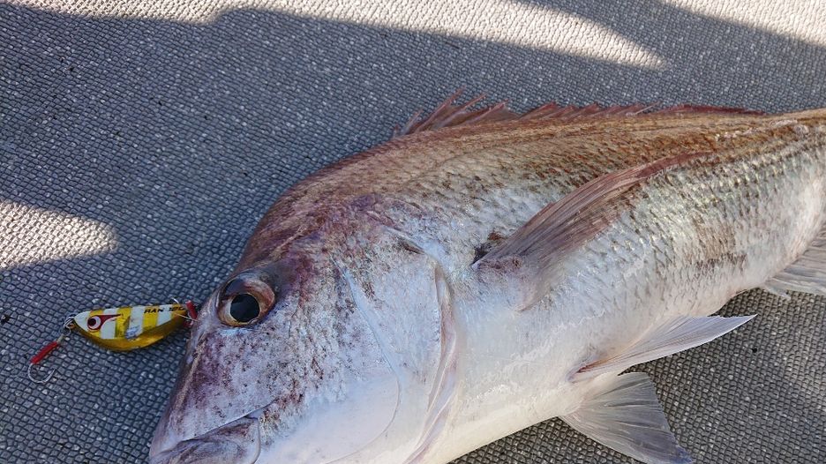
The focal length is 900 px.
Find the distance between the whole fish at x=518, y=282 and the camera. [centimetres] Just the number. Answer: 57.2
How far is the spot at pixel x=469, y=250 from the fishing lure at x=122, y=327, in centimetres? Just the number. Answer: 28.0
Please report the distance between the lens and the fishing lure at x=122, y=327. [centimetres] Just the number. Answer: 65.7
